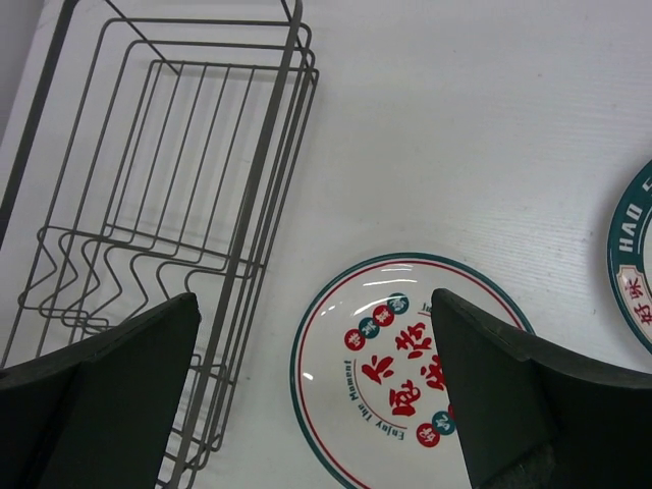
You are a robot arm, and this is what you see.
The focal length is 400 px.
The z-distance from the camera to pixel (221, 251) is 0.407 metres.
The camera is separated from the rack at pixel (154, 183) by 0.448 metres.
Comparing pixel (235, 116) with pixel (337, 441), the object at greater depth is pixel (235, 116).
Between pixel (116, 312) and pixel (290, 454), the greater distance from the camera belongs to pixel (116, 312).
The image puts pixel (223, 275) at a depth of 0.401 metres.
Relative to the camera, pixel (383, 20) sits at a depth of 0.385 metres.
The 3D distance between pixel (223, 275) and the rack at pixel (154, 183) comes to 0.142 metres.
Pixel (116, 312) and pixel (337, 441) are 0.276 metres apart.
